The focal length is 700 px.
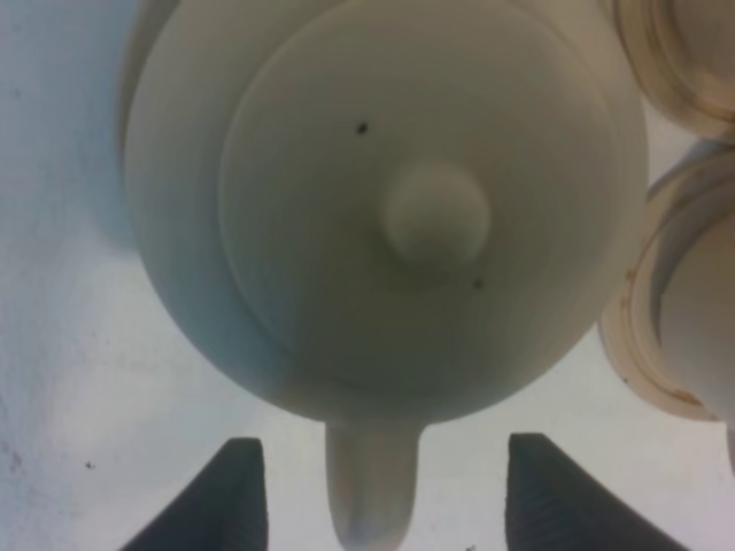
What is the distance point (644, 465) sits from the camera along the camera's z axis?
19.5cm

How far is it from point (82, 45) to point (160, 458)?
99 millimetres

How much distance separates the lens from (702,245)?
0.583 feet

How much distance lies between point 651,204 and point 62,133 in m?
0.142

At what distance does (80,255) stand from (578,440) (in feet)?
0.445

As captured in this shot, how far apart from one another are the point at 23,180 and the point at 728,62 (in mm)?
164

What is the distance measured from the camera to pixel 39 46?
5.89 inches

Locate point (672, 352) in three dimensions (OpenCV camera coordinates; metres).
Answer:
(0.078, 0.021, 0.180)

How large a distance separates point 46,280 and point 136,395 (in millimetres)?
34

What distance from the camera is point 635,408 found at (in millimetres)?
192

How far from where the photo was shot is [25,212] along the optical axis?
0.157 meters

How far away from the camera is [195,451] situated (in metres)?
0.177

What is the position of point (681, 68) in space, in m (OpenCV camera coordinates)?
(0.076, -0.049, 0.170)

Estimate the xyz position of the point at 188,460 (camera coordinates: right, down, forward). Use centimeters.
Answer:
(-4.5, 4.8, 17.7)

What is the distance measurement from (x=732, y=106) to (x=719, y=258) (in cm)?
3.9

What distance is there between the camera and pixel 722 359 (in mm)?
157

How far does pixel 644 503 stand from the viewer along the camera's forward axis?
19.9 cm

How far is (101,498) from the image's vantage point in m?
0.177
